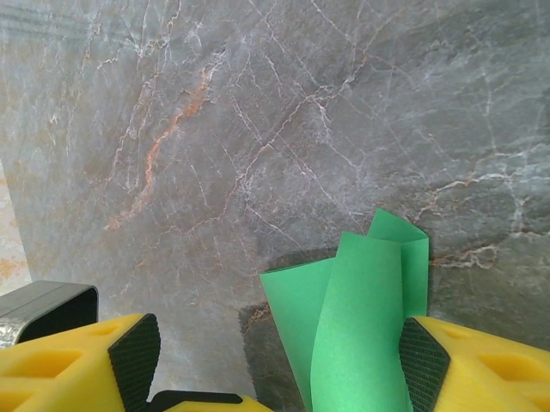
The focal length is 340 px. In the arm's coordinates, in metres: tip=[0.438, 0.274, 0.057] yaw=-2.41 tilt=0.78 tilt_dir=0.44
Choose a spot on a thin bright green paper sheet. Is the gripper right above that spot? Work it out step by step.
Thin bright green paper sheet: at (340, 308)
Where the gripper would land: (317, 305)
Gap right in the image ≈ 0.008 m
Gap up in the image ≈ 0.003 m
Image right, in the arm's axes = (cos(yaw), sin(yaw)) = (cos(-2.41), sin(-2.41)) = (-0.744, -0.668)
Image up, in the arm's axes = (-sin(yaw), cos(yaw)) = (0.668, -0.744)
Move = gap right × image right + gap up × image up = 0.008 × (-0.744, -0.668) + 0.003 × (0.668, -0.744) = (-0.004, -0.008) m
New position = tip + move = (0.438, 0.274) + (-0.004, -0.008) = (0.434, 0.266) m
Distance to move = √((-0.004)² + (-0.008)²) = 0.009 m
Lined up (within 0.02 m)? 0.009 < 0.02, so yes
